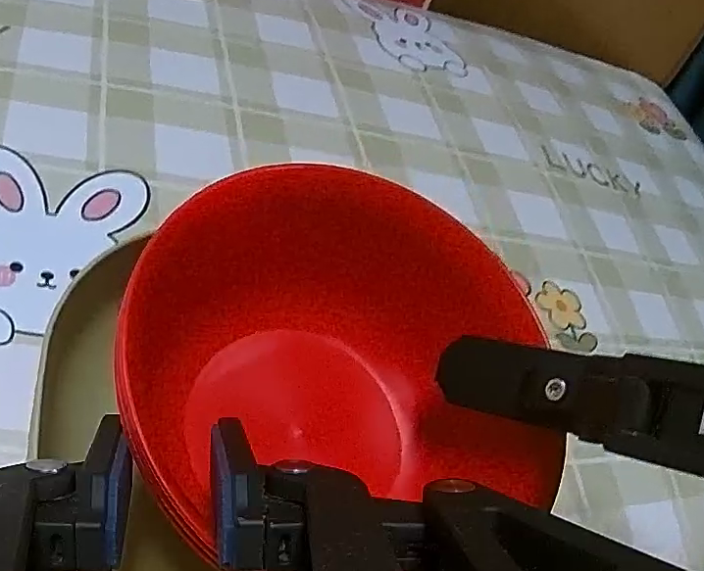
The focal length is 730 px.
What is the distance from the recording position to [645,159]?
53.9 cm

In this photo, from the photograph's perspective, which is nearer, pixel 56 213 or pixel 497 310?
pixel 497 310

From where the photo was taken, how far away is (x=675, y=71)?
2.284 ft

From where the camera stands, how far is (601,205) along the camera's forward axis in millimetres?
459

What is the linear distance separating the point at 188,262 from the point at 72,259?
100mm

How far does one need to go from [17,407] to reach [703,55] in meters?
0.726

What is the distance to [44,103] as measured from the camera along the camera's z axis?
302 millimetres

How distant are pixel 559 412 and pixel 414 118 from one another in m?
0.286

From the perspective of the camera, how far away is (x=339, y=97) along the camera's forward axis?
0.404 meters

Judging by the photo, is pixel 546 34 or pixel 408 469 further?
pixel 546 34

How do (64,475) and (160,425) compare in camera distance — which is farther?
(160,425)

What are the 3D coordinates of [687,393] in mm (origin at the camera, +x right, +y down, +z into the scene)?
(63, 20, 125)

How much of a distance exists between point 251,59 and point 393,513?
0.334m

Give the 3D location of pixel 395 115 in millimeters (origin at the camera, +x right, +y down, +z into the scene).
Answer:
(27, -96, 415)

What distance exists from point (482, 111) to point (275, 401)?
315mm

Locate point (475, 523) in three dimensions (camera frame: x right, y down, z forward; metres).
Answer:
(0.017, 0.030, 0.091)

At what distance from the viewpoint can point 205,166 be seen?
0.321m

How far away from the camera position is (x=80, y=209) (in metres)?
0.274

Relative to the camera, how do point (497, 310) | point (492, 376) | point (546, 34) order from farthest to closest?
1. point (546, 34)
2. point (497, 310)
3. point (492, 376)

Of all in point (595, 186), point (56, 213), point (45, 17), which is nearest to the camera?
point (56, 213)

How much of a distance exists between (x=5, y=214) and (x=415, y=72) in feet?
0.947

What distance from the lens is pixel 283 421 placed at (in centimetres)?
20.5

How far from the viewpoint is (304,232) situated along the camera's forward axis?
0.667 ft
